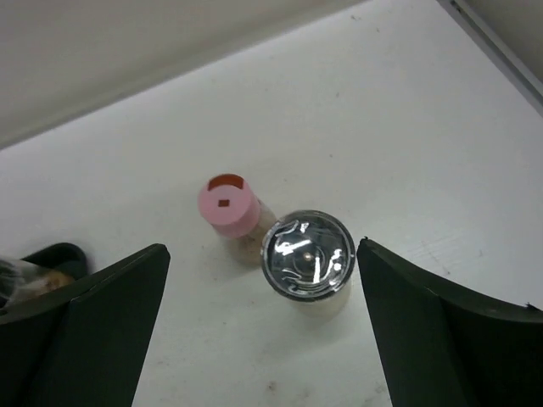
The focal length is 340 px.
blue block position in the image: no blue block in view
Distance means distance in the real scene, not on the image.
line length pixel (255, 117) to pixel (310, 275): 27.7 centimeters
shiny-lidded jar (x, y): (307, 254)
closest between pixel (235, 239) and pixel (514, 25): pixel (235, 239)
